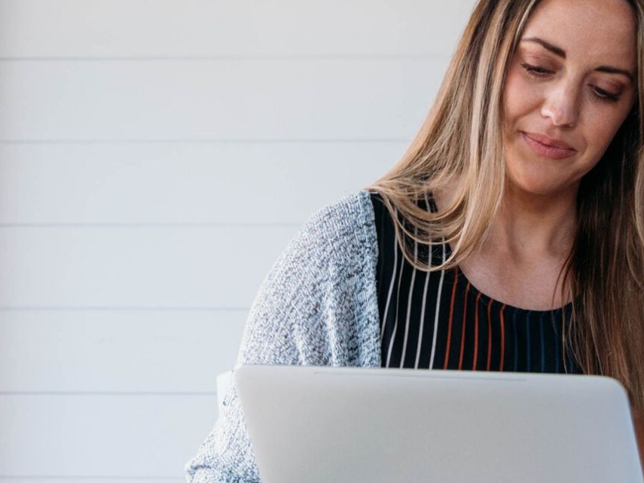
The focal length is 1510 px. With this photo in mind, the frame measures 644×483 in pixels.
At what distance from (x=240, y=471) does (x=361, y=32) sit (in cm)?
107

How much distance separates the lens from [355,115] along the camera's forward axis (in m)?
2.40

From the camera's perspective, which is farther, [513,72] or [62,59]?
[62,59]

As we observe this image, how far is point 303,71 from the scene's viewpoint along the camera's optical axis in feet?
7.90

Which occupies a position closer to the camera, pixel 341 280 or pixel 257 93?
pixel 341 280

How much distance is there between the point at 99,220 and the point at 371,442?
1.54 metres

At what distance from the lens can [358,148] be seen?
7.88 ft

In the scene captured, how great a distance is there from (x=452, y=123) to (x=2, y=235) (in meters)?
1.07

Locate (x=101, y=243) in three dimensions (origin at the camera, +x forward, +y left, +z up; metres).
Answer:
(2.46, 0.35, 0.00)

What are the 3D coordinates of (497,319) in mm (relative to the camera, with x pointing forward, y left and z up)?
(1575, -186, -81)

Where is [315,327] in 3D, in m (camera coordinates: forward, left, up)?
(1.56, 0.00, -0.09)

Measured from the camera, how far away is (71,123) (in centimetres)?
246

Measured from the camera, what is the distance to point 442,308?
1566 millimetres

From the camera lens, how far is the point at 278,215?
242cm

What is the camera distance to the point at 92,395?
8.11ft

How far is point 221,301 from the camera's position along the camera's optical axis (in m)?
2.44

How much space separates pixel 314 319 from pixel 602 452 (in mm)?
657

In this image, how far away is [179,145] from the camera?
2434mm

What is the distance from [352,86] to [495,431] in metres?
1.50

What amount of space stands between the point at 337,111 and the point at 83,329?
21.2 inches
